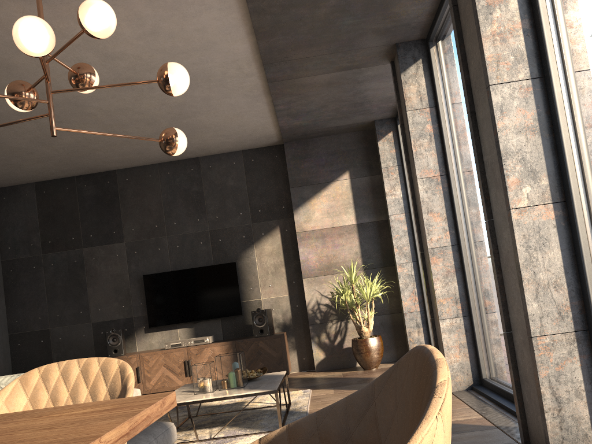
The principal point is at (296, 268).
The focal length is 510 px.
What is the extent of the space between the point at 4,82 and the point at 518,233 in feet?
13.7

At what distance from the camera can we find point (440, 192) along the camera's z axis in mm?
4315

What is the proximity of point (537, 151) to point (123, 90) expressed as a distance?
373 cm

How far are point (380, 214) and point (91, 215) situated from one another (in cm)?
392

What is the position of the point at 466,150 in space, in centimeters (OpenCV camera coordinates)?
(129, -89, 385)

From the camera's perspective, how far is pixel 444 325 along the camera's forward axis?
425cm

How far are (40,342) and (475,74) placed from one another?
21.2 feet

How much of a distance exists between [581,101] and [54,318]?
670 cm

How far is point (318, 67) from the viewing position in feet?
15.3

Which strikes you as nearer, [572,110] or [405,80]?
[572,110]

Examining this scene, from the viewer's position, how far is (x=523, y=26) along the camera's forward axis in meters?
2.44

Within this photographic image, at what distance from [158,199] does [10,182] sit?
2.02 m

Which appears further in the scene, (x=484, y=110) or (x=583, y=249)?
(x=484, y=110)

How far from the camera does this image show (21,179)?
6.87 meters

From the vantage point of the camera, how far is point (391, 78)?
16.8 ft

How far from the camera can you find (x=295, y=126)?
6.16 metres

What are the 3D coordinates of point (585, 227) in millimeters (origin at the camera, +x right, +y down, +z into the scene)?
(1308, -187, 2308)

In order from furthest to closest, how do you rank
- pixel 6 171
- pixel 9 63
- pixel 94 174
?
1. pixel 94 174
2. pixel 6 171
3. pixel 9 63

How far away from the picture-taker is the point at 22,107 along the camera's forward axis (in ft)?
10.4

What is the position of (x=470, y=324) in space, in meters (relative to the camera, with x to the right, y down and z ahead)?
(1.45, 0.46, 4.24)

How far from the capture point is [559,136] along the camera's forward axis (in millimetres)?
2348

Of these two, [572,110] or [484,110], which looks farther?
[484,110]

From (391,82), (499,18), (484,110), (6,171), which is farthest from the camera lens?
(6,171)
